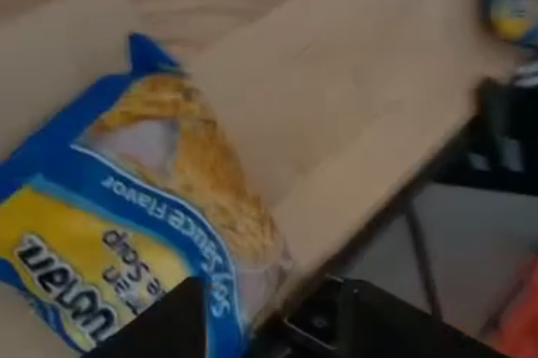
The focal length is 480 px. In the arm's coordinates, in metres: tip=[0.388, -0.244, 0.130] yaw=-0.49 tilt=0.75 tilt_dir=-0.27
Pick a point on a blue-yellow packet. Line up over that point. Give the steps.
Blue-yellow packet: pixel (114, 242)
Spot straight below the gripper: (101, 235)
Gap right in the image ≈ 0.005 m
Gap up in the image ≈ -0.003 m
Image right, in the arm's axes = (cos(yaw), sin(yaw)) = (cos(-0.49), sin(-0.49)) = (0.882, -0.471)
Image up, in the arm's axes = (-sin(yaw), cos(yaw)) = (0.471, 0.882)
Move = gap right · image right + gap up · image up = 0.005 · (0.882, -0.471) + (-0.003) · (0.471, 0.882) = (0.003, -0.005) m
Goal = tip + move = (0.388, -0.244) + (0.003, -0.005) = (0.391, -0.249) m
Distance to move = √(0.003² + (-0.005)²) = 0.006 m
Lined up to begin with (within 0.02 m)? 0.006 < 0.02, so yes
